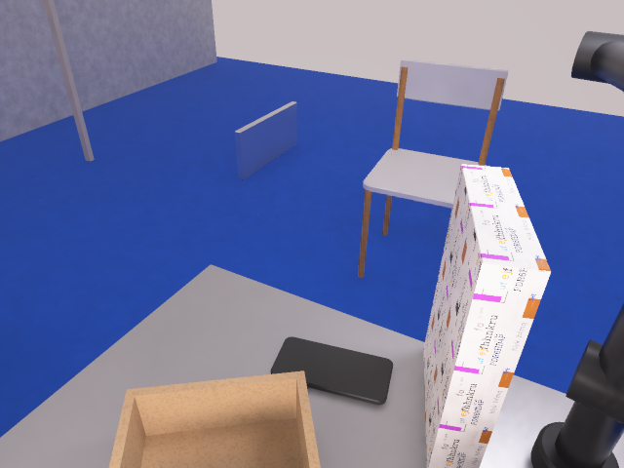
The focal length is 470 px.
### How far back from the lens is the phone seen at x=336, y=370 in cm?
63.5 centimetres

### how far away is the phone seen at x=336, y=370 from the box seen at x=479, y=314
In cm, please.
29.0 centimetres

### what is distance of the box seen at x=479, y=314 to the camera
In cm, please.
39.2 centimetres

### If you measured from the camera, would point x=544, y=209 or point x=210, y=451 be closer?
Point x=210, y=451

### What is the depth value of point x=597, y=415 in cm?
45.0 centimetres

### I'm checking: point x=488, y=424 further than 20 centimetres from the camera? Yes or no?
Yes

